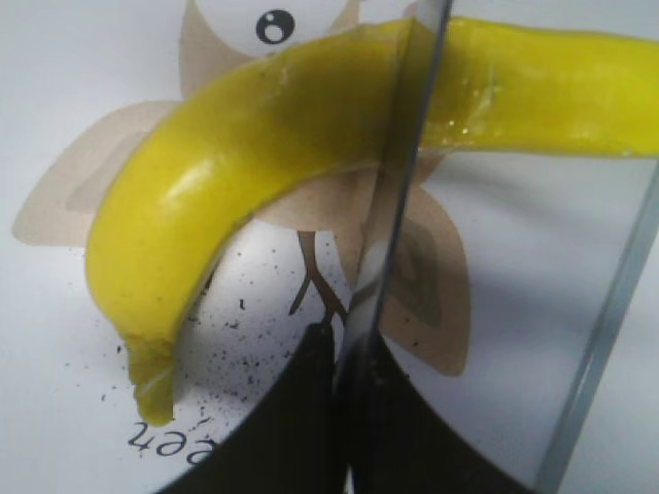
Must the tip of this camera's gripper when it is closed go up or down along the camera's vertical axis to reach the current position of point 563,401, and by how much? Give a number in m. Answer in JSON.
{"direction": "down", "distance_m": 0.023}

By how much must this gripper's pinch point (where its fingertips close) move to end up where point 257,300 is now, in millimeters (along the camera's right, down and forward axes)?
(-24, -12, 31)

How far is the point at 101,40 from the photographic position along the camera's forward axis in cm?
13.9

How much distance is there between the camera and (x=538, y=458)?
0.17 meters

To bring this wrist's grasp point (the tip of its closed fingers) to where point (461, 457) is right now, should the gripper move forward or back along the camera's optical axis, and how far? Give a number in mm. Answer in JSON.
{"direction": "back", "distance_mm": 51}

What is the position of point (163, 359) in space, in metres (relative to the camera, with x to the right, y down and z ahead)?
(-0.046, 0.035, 0.137)

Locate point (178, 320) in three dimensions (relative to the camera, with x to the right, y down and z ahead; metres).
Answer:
(-0.041, 0.024, 0.134)

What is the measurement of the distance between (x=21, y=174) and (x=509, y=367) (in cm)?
15.6

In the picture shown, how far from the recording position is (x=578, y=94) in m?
0.12

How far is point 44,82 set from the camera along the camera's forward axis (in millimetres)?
139

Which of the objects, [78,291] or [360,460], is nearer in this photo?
[360,460]

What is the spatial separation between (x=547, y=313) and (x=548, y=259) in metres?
0.02

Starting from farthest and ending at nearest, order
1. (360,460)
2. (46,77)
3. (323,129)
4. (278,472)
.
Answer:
(46,77) → (323,129) → (360,460) → (278,472)

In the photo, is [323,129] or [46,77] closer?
[323,129]

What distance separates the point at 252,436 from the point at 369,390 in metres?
0.02

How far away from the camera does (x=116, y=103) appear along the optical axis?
0.463 feet

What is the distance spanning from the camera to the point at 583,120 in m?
0.12

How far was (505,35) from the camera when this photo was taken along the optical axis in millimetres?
118

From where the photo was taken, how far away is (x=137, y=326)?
0.13m

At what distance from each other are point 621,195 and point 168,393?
0.485 ft

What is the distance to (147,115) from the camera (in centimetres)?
14.2

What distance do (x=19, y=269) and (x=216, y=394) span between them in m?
0.07

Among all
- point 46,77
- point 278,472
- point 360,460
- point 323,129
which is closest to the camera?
point 278,472

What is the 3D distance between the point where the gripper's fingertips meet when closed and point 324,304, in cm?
3.5

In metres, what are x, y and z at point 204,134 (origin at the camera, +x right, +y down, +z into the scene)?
(-0.029, -0.022, 0.113)

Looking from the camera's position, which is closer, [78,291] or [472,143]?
[472,143]
